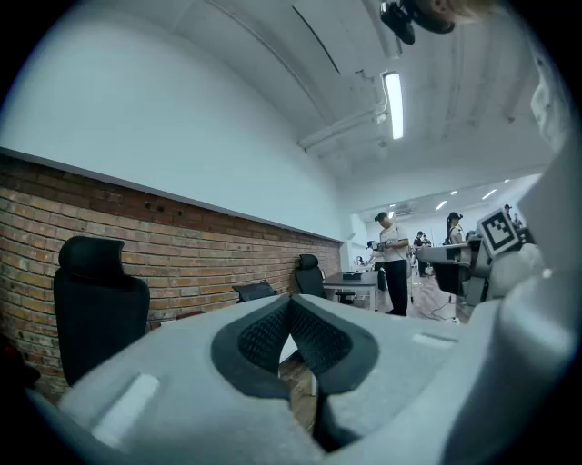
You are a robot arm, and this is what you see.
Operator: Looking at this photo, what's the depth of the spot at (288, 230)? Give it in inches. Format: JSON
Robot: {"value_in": 61.6}
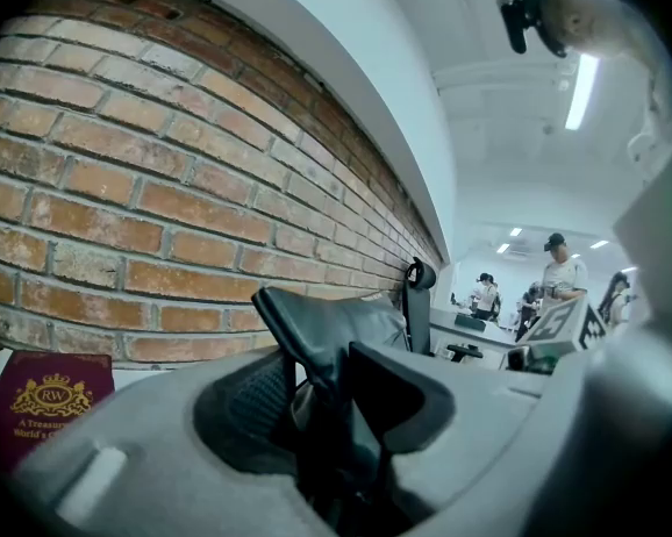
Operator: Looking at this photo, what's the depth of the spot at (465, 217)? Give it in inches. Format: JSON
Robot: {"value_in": 86.4}
